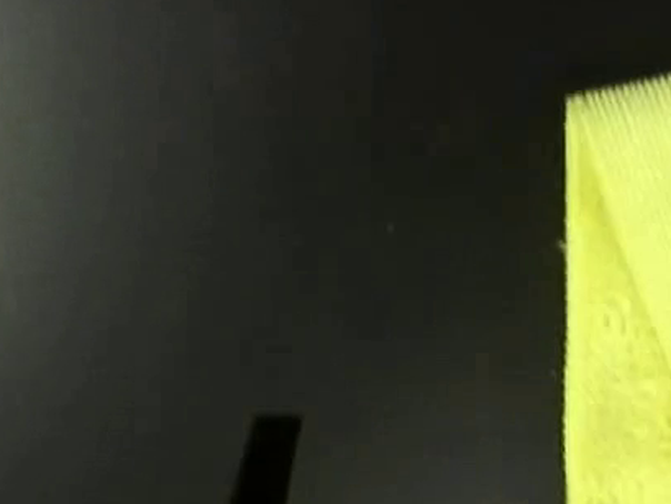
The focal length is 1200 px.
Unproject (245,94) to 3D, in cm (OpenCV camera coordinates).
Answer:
(-2.2, -3.9, 30.3)

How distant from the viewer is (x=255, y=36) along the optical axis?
29.9 cm

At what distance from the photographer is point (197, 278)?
315 millimetres

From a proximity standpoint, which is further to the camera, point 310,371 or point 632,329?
point 310,371

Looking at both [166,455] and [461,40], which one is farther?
[166,455]

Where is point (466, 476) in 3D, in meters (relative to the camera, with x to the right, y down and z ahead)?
(0.035, 0.059, 0.313)

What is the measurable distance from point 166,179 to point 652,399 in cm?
13.4

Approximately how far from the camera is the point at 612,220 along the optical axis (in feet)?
0.928

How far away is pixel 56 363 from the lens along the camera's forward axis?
0.328 metres

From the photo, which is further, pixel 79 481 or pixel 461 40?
pixel 79 481

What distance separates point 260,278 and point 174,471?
0.199 ft

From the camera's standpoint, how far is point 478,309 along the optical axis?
0.993 ft

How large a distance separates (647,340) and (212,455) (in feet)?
0.393

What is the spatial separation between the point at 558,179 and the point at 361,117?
0.166 ft

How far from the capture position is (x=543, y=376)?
303 mm

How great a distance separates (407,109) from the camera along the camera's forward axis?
0.971 feet

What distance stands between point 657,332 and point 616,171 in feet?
0.132

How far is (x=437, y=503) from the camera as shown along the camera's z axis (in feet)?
1.036

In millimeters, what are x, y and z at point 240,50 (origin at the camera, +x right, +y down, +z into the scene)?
(-23, -50, 301)

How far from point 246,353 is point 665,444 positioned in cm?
10.9

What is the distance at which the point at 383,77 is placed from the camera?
29.5cm
